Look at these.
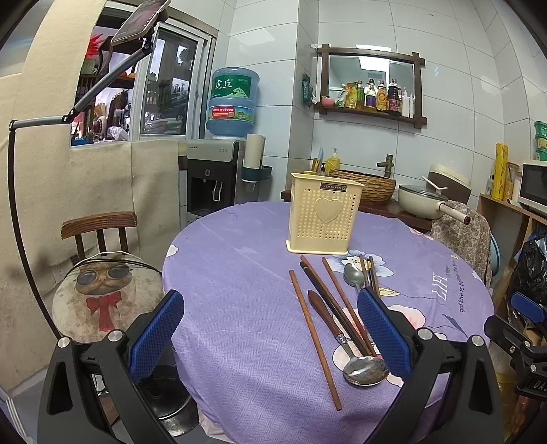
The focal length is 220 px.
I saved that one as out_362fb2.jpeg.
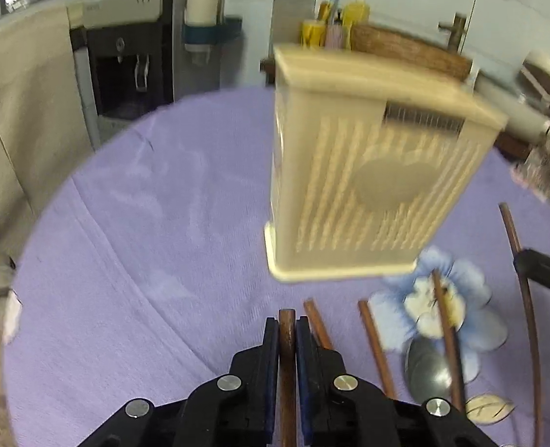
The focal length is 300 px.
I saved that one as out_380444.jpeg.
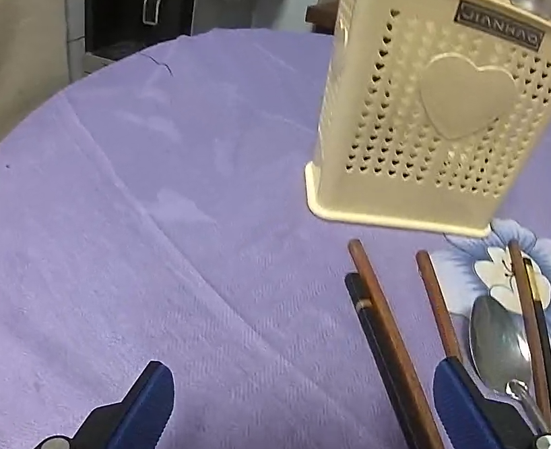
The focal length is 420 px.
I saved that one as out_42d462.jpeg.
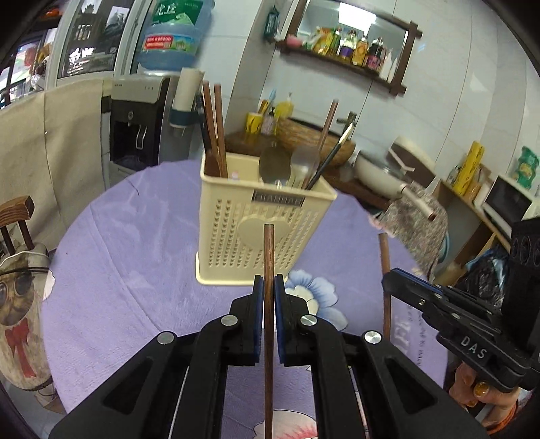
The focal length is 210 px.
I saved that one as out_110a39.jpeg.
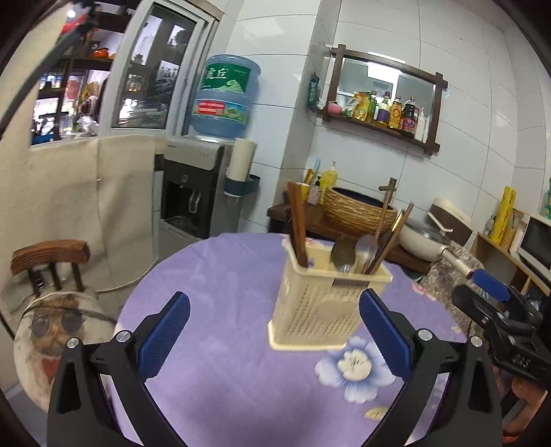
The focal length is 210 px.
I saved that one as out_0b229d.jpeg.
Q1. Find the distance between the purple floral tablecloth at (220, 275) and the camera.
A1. Around 16.7 inches

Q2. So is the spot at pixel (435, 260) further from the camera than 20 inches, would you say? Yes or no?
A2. Yes

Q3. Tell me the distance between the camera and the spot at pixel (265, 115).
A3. Around 35.5 inches

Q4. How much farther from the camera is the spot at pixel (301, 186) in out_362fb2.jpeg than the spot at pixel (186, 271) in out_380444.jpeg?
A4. 6.7 inches

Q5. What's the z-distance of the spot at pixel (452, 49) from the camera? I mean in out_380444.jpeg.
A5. Around 31.3 inches

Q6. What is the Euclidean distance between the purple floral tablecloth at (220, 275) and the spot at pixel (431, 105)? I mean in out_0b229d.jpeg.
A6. Around 56.6 inches

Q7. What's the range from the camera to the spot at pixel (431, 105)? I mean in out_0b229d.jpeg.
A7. Around 33.4 inches

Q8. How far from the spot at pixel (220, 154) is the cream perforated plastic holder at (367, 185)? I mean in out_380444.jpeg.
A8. Around 8.7 inches

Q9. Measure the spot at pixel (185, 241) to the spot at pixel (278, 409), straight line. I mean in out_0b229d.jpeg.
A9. Around 33.5 inches

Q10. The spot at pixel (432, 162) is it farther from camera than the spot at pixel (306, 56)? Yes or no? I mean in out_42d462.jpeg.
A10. No

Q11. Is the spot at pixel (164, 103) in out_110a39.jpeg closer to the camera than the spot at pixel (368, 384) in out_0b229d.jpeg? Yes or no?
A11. No

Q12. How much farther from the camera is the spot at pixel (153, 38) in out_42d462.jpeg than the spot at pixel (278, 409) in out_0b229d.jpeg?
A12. 24.4 inches

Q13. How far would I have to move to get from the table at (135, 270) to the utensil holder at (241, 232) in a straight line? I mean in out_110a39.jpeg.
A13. Around 6.5 inches

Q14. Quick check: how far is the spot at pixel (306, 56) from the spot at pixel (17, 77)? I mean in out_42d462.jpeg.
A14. Around 27.6 inches

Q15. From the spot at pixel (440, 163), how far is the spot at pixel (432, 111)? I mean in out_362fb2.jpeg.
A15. Around 14.3 inches

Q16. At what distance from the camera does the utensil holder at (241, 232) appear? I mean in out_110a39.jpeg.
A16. Around 8.4 inches

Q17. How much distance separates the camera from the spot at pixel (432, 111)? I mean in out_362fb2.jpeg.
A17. Around 39.7 inches

